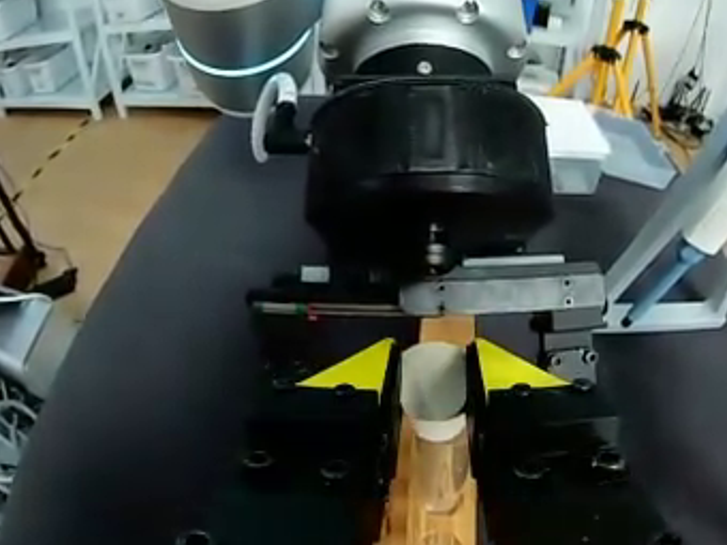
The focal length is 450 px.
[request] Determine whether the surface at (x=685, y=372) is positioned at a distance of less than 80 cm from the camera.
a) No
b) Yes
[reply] b
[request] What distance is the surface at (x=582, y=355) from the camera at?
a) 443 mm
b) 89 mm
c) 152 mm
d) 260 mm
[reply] c
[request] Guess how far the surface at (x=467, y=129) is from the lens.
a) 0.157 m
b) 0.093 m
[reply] b
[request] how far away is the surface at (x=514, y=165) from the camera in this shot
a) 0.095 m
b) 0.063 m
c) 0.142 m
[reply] a
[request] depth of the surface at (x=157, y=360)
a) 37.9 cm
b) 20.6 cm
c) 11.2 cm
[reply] a
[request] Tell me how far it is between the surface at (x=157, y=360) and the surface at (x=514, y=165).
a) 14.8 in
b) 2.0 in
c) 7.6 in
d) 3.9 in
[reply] a
